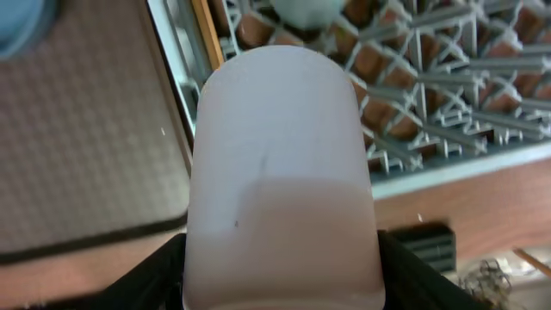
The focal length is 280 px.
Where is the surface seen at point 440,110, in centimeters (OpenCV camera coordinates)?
(17.6, -4.5, 29.2)

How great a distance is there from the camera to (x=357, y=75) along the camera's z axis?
0.287m

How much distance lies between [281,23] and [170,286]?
0.815ft

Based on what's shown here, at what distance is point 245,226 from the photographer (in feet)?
0.222

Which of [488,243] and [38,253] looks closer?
[38,253]

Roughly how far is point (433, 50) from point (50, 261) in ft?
1.607

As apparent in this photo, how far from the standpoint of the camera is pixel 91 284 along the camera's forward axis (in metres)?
0.360

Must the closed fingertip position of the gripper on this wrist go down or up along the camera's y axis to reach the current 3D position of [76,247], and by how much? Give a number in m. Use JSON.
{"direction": "down", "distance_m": 0.078}

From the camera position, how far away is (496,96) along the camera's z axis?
11.31 inches

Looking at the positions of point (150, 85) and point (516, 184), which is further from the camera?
point (516, 184)

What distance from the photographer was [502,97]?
0.291 m

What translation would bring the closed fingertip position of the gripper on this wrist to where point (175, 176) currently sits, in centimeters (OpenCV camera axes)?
(-11.1, -0.8, 22.3)

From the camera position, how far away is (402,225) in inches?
13.77

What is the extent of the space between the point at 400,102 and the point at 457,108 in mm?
63

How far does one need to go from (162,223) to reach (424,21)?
1.156 feet

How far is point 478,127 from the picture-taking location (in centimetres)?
29.5

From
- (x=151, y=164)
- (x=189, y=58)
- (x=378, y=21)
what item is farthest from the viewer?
(x=151, y=164)

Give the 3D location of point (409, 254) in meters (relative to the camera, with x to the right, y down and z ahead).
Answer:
(0.037, 0.027, 0.075)

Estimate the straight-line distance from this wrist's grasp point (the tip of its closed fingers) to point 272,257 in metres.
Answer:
0.033

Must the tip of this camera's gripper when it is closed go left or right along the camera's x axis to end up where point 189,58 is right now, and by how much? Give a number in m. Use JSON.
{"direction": "left", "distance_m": 0.062}

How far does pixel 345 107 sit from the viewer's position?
0.092 m

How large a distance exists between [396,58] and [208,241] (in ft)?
0.887

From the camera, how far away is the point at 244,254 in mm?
65

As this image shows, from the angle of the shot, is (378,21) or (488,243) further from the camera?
(488,243)

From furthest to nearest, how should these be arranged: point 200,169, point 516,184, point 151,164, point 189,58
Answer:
point 516,184 → point 151,164 → point 189,58 → point 200,169

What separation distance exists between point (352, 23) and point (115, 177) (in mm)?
301

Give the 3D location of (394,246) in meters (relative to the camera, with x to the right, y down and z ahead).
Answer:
(0.035, 0.027, 0.080)
